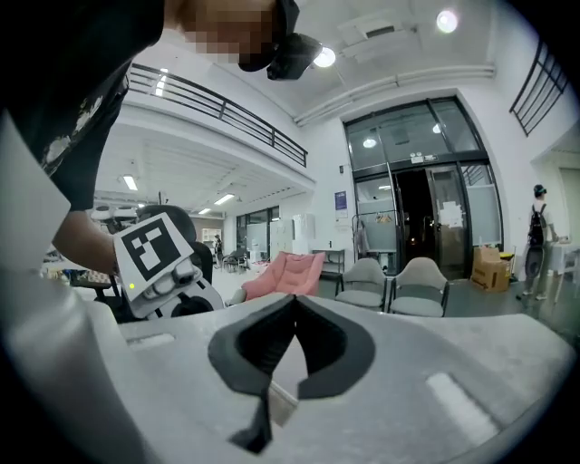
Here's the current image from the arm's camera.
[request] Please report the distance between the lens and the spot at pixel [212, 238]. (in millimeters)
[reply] The camera is 5419 millimeters from the spot at pixel [212, 238].
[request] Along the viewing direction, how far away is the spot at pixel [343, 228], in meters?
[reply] I'd estimate 3.299 meters.
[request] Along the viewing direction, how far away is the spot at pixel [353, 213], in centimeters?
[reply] Maybe 319.6 centimeters.
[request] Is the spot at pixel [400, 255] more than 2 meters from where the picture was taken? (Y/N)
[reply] Y.
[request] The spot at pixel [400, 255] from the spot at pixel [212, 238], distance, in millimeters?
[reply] approx 6641 millimeters
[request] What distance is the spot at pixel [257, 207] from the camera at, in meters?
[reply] Roughly 5.424 meters from the viewpoint.
